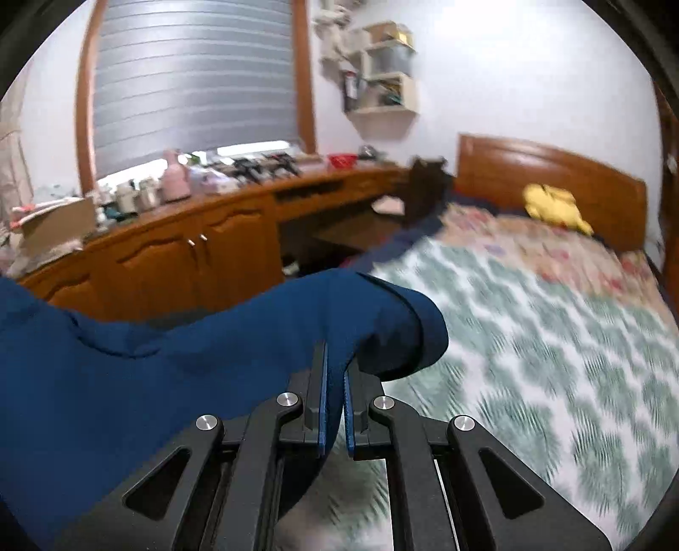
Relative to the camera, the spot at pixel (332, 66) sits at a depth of five feet.
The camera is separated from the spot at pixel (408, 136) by six feet.
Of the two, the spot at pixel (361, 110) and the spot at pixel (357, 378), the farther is the spot at pixel (361, 110).
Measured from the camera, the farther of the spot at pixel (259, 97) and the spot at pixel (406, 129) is the spot at pixel (406, 129).
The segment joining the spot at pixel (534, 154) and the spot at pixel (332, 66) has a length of five feet.
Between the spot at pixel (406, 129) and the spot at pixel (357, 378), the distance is seven feet.
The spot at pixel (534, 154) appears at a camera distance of four feet.
